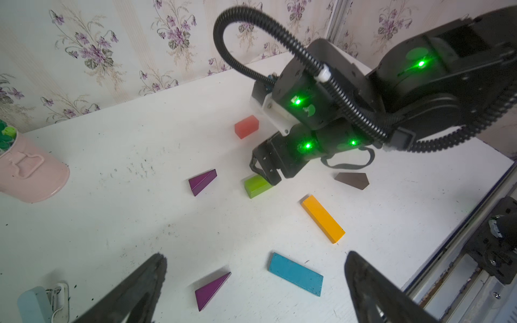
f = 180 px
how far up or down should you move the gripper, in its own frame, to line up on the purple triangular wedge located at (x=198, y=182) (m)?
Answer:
0.120 m down.
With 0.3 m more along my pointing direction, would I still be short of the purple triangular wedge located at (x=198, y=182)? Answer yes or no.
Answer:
No.
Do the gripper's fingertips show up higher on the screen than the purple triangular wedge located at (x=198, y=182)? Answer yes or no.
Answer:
No.
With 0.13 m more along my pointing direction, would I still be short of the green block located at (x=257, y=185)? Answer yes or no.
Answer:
Yes.
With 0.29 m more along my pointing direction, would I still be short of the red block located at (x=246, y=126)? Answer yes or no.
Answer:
Yes.
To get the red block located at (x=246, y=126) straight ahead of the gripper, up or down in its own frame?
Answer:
Down.
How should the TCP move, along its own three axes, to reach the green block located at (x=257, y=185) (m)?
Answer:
0.004 m to the right, then 0.129 m down, then 0.251 m forward.
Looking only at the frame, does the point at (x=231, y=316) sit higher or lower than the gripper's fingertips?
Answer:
Lower.
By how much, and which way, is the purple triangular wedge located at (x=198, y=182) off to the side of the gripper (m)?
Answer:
0.117 m to the left.
